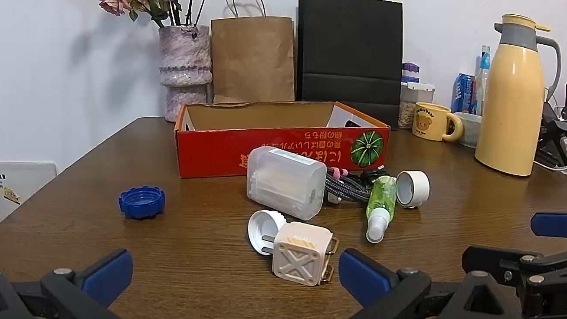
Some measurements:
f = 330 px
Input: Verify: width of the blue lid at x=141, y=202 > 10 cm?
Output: No.
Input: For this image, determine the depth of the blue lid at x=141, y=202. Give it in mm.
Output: 354 mm.
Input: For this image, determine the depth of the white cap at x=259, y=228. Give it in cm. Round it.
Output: 31 cm.
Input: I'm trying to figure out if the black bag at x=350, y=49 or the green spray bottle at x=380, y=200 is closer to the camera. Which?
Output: The green spray bottle.
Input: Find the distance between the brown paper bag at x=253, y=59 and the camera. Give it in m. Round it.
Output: 0.79 m.
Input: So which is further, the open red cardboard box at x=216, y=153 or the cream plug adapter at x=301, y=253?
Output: The open red cardboard box.
